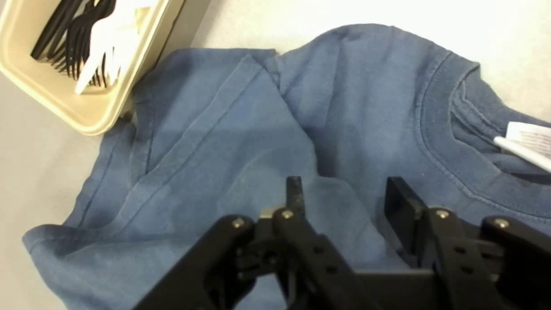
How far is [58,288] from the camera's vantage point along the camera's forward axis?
10.27 inches

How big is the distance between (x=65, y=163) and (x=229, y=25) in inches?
8.57

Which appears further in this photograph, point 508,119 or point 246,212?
point 246,212

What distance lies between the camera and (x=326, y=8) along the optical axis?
248mm

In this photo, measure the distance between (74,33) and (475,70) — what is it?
326 mm

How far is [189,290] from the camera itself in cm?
8.8

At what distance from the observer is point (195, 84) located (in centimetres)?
27.6

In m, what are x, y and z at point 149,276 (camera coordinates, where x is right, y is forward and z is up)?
(-0.097, 0.257, -0.094)

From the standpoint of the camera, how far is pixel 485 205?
198mm

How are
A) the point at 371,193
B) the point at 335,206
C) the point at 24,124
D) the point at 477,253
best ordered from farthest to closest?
the point at 24,124
the point at 371,193
the point at 335,206
the point at 477,253

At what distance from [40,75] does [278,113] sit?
0.224 metres

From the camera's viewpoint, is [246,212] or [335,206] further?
[246,212]

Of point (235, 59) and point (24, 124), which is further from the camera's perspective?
point (24, 124)

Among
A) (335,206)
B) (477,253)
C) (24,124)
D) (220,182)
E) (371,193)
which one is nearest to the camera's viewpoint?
(477,253)

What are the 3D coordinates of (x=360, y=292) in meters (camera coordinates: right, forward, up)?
(0.020, 0.077, -0.032)

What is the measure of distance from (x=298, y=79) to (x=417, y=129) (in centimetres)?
8.9

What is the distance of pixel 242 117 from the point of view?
0.257m

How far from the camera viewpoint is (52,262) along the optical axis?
0.261 meters

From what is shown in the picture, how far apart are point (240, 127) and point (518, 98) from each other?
18.8cm

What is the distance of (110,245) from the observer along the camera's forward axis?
26.8cm

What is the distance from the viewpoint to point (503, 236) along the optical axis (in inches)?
4.33

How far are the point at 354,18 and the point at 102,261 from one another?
0.266 m

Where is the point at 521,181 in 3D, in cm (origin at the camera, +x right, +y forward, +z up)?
(14.4, 19.2, -1.5)
